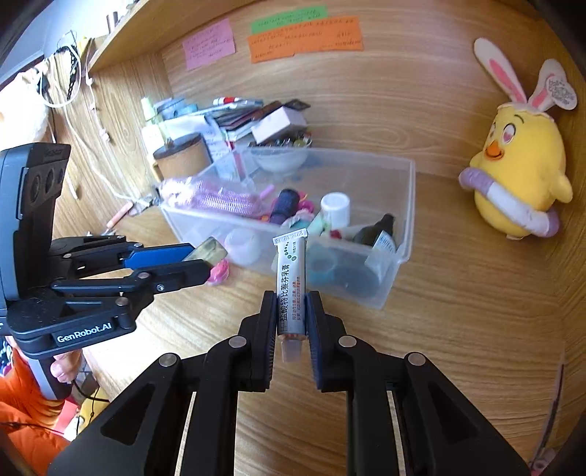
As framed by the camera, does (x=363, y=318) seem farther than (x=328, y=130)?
No

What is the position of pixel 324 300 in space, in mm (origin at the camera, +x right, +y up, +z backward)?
(33, -52, -200)

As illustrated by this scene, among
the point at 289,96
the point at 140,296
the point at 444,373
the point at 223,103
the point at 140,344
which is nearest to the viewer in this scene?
the point at 140,296

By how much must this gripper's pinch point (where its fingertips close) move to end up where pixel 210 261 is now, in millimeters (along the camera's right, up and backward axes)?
(-57, 24, -25)

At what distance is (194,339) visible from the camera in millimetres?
189

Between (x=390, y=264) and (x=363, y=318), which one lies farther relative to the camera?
(x=363, y=318)

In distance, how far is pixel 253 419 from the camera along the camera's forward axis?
0.13 meters

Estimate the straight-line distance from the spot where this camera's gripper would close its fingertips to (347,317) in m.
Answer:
0.08

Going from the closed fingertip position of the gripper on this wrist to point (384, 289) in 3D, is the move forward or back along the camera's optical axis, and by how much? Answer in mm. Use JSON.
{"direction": "forward", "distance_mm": 30}

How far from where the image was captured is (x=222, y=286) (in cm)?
23.2

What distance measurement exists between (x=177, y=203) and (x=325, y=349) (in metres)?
0.20

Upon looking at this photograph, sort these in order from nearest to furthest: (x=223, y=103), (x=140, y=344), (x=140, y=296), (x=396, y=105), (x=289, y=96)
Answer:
(x=140, y=296) < (x=140, y=344) < (x=396, y=105) < (x=289, y=96) < (x=223, y=103)

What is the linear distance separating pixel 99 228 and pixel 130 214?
83 millimetres

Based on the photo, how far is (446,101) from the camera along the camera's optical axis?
0.754 ft

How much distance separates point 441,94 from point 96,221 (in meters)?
0.69

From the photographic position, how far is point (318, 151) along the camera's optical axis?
267mm

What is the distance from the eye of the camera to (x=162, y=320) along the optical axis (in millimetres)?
209

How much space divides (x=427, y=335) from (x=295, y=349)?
0.12 m

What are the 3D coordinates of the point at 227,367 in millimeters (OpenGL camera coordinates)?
(-20, -40, -64)

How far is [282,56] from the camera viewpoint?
29.7cm

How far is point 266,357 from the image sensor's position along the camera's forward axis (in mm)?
73

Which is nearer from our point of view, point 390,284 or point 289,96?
point 390,284

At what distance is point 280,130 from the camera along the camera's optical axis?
33.5 cm

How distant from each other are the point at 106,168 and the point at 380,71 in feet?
1.82

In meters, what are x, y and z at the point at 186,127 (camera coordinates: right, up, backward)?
(-0.177, 0.202, -0.328)

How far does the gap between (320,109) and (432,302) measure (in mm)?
346

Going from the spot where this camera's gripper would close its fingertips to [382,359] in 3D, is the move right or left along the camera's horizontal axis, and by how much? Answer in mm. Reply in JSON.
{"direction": "right", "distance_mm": 33}
